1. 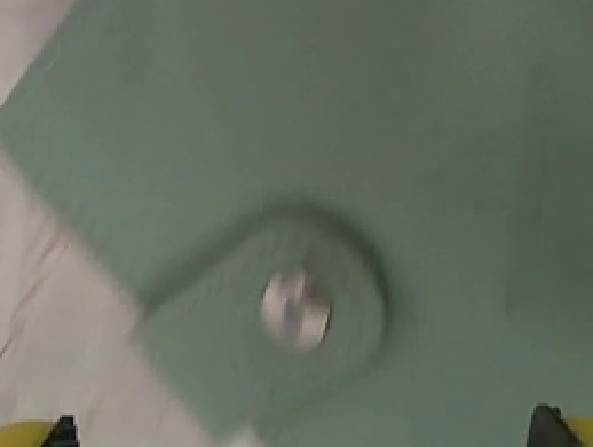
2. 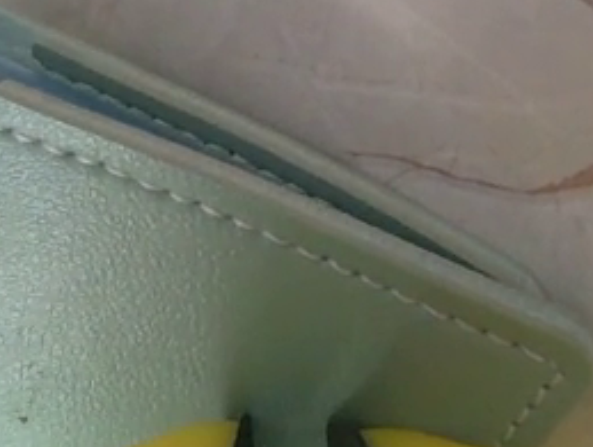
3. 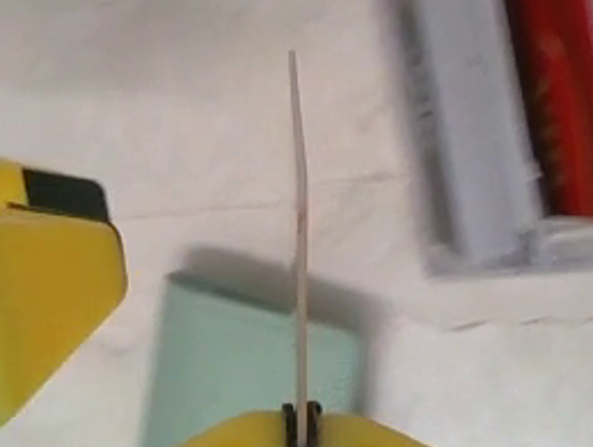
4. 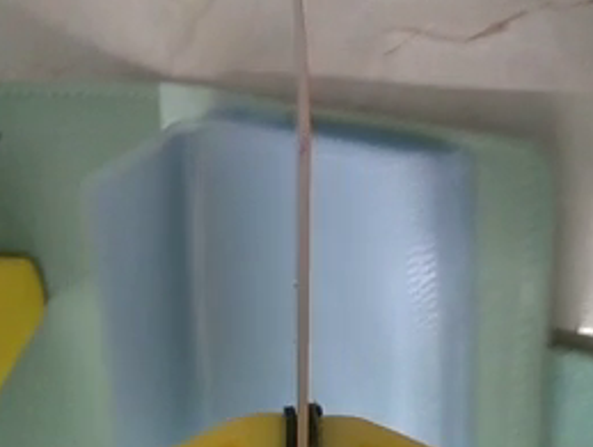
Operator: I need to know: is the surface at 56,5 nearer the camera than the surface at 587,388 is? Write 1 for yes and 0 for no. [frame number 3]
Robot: 0
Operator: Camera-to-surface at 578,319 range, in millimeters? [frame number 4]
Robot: 174mm, roughly.
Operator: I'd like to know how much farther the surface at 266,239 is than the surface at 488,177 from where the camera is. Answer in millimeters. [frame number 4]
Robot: 29mm, approximately.
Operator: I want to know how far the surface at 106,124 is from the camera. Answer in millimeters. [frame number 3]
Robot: Estimated at 340mm.
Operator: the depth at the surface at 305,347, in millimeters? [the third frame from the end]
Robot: I'd say 85mm.
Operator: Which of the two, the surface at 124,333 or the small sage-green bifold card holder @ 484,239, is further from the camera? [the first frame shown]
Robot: Farther: the surface at 124,333
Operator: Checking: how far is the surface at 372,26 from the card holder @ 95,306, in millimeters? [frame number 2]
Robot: approx 37mm
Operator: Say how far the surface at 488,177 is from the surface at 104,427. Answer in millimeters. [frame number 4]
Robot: I get 133mm.
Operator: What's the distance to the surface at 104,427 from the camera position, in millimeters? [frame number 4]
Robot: It's roughly 248mm from the lens.
